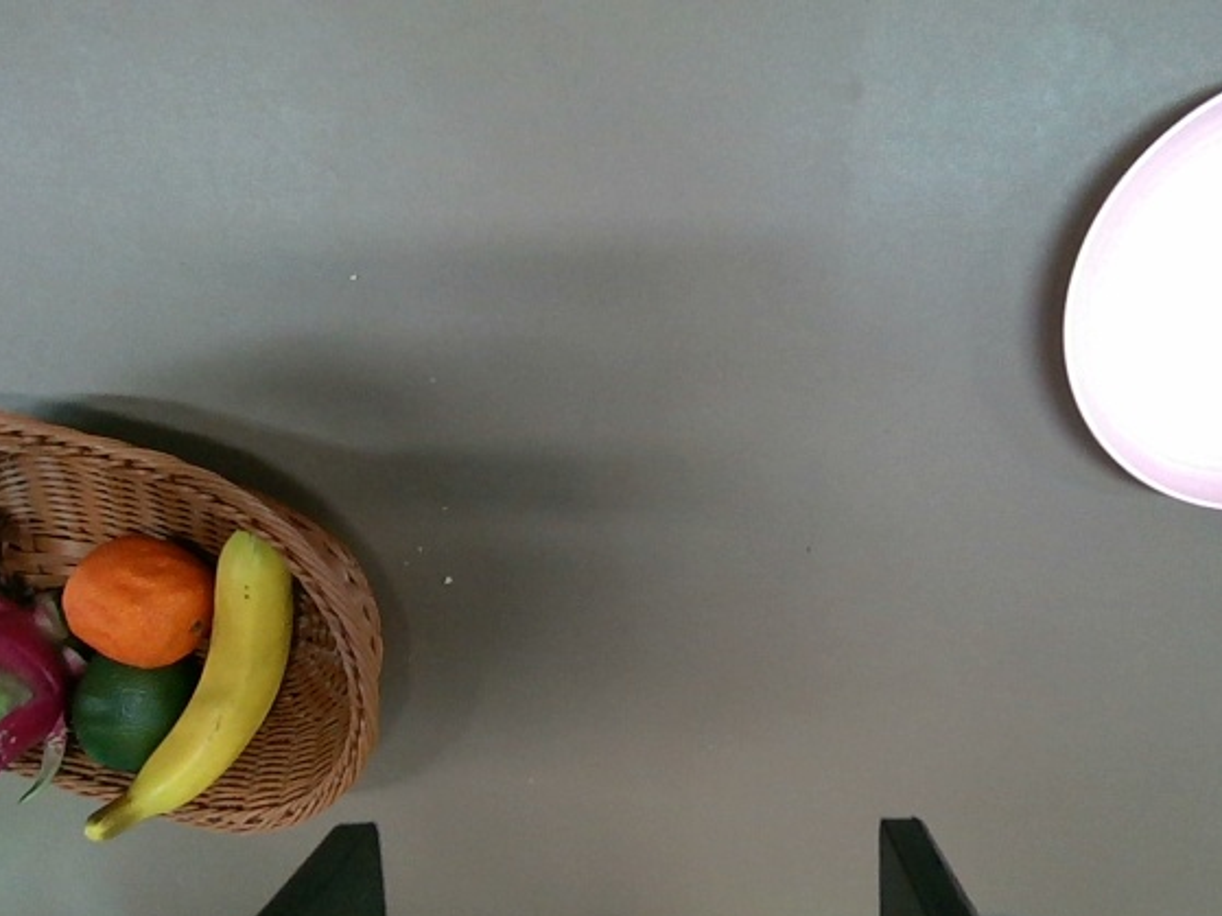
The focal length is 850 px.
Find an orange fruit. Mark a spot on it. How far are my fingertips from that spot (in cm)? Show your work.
Where the fingertips would meet: at (631, 836), depth ≈ 16.4 cm
Orange fruit: at (141, 595), depth ≈ 45.4 cm
Ahead = object depth - fingertip depth = 45.4 - 16.4 = 29.0 cm
Right of the fingertips ≈ -28.5 cm
Down from the fingertips ≈ -2.3 cm
Straight-line distance = sqrt(ahead^2 + right^2 + down^2) = sqrt(29.0^2 + (-28.5)^2 + (-2.3)^2) = 40.7 cm
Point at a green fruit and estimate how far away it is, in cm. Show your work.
Pixel: (125, 709)
Edges: (84, 677), (172, 725)
Span in the image = sqrt((172 - 84)^2 + (725 - 677)^2) = 100 px
True span ≈ 5.7 cm
Depth = focal length * true span / span in the image = 850 * 5.7 / 100 = 48.5 cm
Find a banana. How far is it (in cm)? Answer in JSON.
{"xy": [252, 624], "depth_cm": 47.5}
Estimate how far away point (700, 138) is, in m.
0.40
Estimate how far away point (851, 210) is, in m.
0.41
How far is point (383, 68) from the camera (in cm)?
41.2
